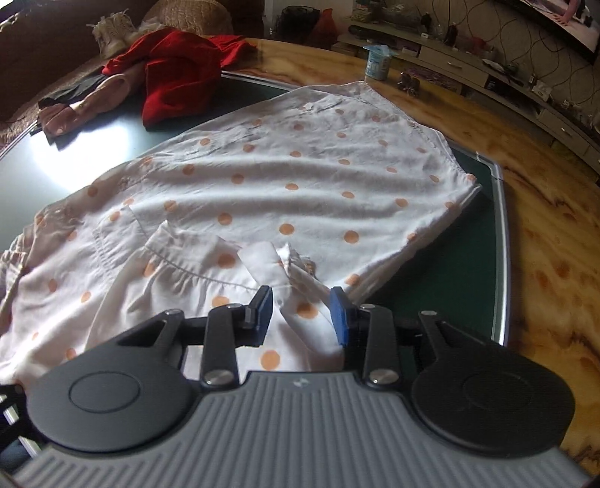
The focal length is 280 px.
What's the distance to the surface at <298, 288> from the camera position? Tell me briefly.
Roughly 15.8 centimetres from the viewpoint.
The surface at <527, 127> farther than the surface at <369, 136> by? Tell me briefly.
by 94.5 centimetres
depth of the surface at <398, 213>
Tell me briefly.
26.9 centimetres from the camera.
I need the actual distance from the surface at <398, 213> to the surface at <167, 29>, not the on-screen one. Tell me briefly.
I get 50.8 centimetres.
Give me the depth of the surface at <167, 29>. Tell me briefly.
The camera is 37.3 centimetres from the surface at <167, 29>.
